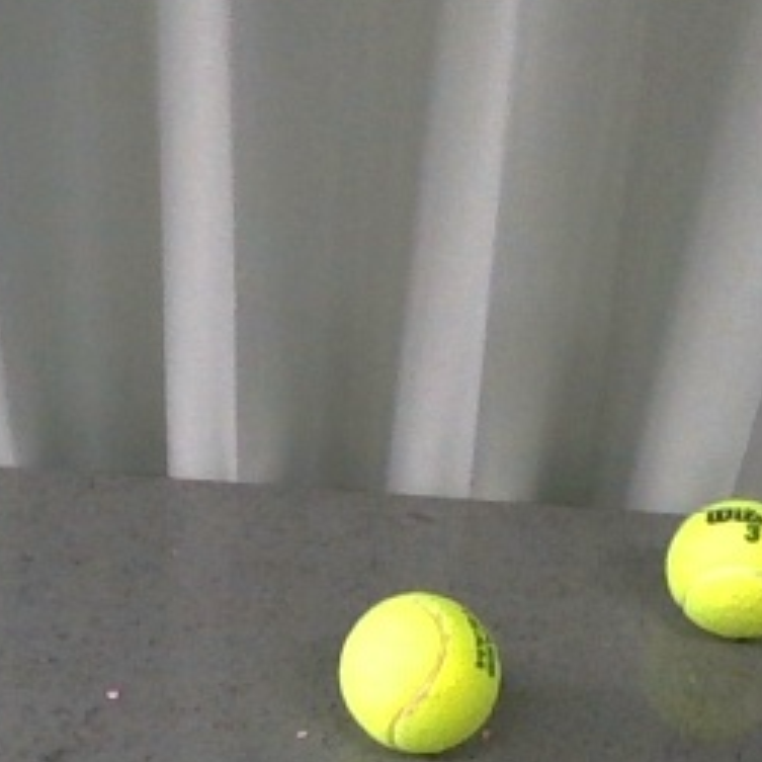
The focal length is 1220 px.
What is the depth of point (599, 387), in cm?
69.8
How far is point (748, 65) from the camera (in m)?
0.587
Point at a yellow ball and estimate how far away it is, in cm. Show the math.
Pixel: (742, 554)
Endpoints: (739, 499), (739, 639)
Apparent span = 639 - 499 = 140 px
True span: about 6.9 cm
Depth = focal length * true span / apparent span = 1220 * 6.9 / 140 = 60.1 cm
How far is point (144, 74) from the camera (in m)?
0.610
